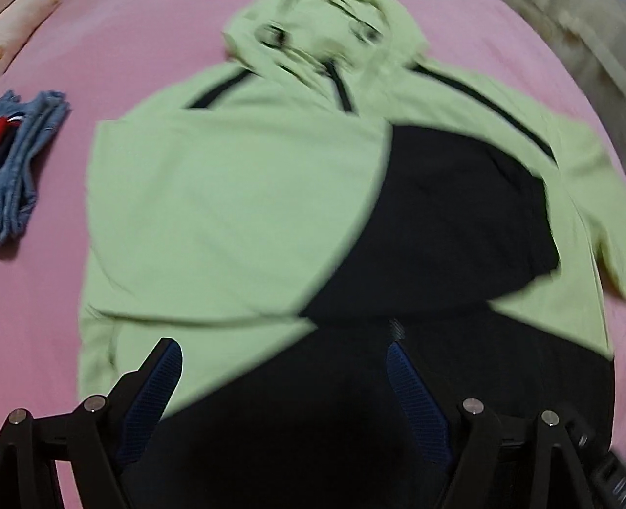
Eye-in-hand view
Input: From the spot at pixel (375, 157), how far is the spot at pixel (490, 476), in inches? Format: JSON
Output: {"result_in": 9.8}
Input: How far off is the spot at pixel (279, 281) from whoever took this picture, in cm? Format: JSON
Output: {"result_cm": 21.0}
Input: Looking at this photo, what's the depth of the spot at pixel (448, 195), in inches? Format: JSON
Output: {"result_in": 9.7}
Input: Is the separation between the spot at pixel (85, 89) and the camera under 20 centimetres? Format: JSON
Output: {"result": false}
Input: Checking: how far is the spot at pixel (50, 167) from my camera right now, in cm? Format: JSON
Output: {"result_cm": 26.3}
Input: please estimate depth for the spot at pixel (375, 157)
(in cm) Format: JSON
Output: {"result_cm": 25.6}
